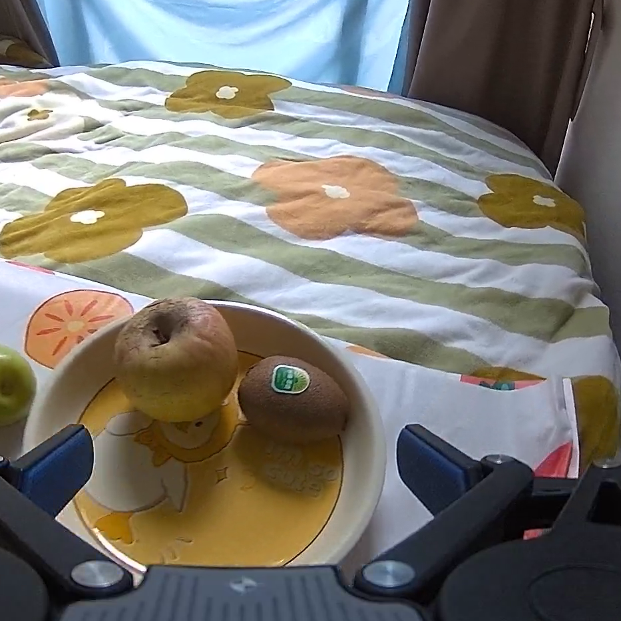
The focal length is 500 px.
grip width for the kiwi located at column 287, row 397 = 6.5 centimeters
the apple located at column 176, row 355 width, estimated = 6.8 centimeters
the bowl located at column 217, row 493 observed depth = 26.8 centimeters
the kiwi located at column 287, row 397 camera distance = 27.3 centimeters
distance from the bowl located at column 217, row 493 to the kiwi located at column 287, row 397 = 6.8 centimeters
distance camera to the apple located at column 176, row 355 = 26.0 centimeters
